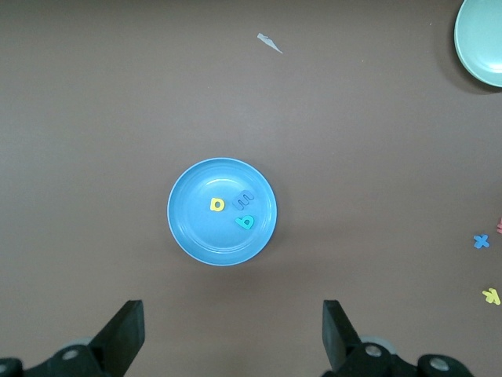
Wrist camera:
Input: From fingertips to the blue plate at pixel column 191, row 224, what's the distance, in mm?
Output: Around 418 millimeters, I'd say.
